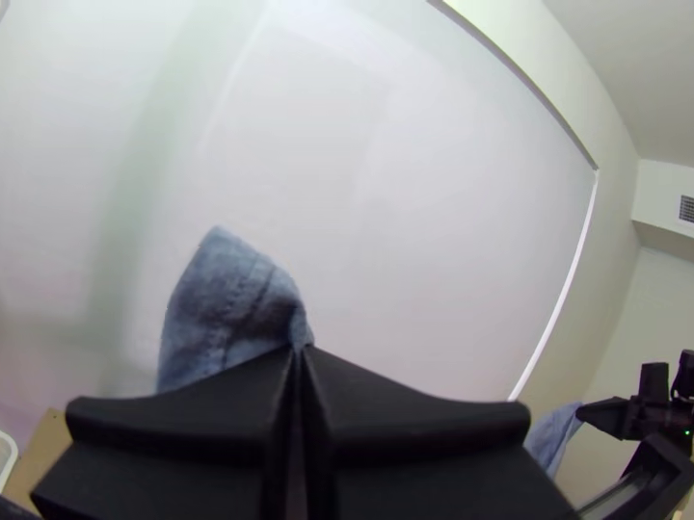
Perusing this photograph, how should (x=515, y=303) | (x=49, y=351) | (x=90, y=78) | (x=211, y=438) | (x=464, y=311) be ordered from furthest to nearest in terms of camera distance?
(x=515, y=303)
(x=464, y=311)
(x=49, y=351)
(x=90, y=78)
(x=211, y=438)

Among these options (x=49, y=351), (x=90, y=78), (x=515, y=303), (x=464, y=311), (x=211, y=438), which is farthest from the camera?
(x=515, y=303)

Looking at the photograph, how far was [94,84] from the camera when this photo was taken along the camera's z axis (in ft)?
1.401

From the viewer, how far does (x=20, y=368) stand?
0.465m

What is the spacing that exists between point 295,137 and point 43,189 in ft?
1.714

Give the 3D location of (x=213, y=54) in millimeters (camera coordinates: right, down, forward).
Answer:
(-238, -398, 510)

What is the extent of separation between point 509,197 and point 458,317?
14.78 inches

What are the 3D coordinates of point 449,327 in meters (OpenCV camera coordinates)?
(0.294, 0.188, 0.897)

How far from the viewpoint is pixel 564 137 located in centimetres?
95.6

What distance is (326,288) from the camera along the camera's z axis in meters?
0.719

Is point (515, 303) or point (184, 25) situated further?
point (515, 303)

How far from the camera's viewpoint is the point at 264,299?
103 millimetres

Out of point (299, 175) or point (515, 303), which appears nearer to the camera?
point (299, 175)

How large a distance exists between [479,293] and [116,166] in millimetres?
954

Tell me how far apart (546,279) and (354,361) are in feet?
2.539

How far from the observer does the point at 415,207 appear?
0.758m

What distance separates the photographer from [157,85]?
19.05 inches

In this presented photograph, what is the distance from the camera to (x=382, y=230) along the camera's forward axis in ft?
2.423

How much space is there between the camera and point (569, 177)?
100.9cm

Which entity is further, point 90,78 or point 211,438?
point 90,78

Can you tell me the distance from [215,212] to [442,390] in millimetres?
831

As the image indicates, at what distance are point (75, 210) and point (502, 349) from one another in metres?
1.259

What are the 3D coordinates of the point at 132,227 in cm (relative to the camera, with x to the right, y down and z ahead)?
(-40.2, -6.4, 53.4)
